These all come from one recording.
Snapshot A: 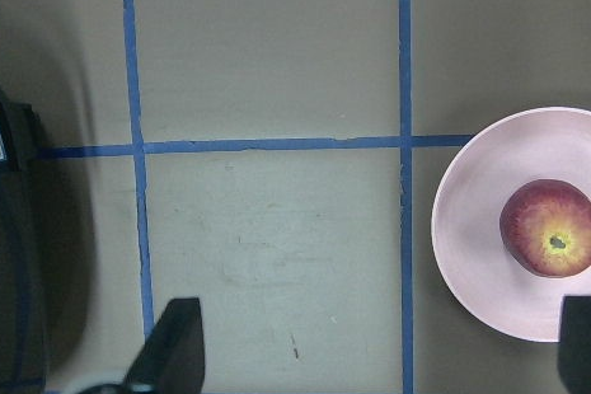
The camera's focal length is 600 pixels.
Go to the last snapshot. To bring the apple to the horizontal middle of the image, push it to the left.
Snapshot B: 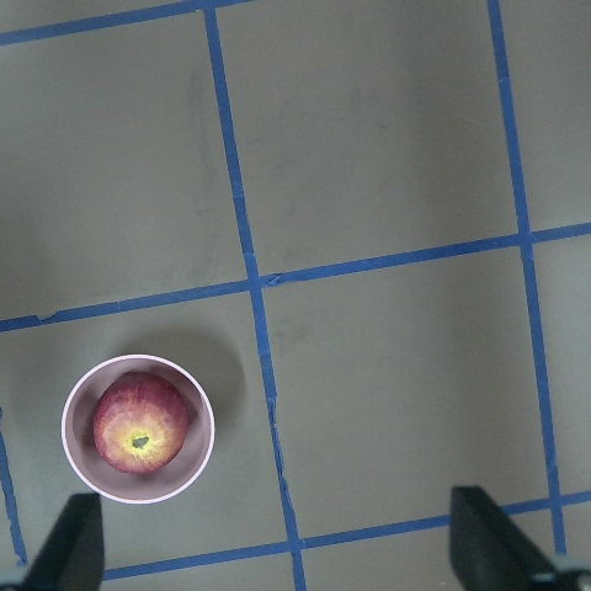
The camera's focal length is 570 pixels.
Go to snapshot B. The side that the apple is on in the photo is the left.
